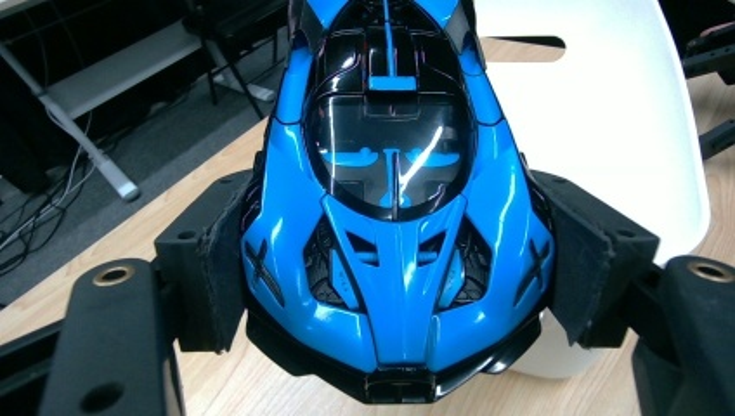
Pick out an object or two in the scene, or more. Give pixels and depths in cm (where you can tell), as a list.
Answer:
- car (394, 215): 8.1 cm
- bin (624, 130)

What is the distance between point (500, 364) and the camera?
0.254ft

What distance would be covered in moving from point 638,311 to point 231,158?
0.470 meters

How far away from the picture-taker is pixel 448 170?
8.5 cm

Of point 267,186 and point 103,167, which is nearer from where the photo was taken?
point 267,186

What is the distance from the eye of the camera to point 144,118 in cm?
194.6

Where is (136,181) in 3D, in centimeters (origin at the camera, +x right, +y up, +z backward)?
(-100.0, 11.7, -161.4)

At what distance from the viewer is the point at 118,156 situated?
5.813ft

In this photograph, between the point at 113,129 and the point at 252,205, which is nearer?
the point at 252,205

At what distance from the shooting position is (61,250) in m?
1.414

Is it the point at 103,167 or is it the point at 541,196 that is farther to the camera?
the point at 103,167

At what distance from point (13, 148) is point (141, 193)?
55.9cm

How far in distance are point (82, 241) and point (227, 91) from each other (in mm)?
1018

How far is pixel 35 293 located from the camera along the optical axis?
370 mm

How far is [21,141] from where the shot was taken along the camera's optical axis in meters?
1.558

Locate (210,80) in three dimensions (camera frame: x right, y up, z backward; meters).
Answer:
(-0.787, 0.640, -1.877)

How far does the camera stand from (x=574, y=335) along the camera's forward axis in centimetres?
8.0
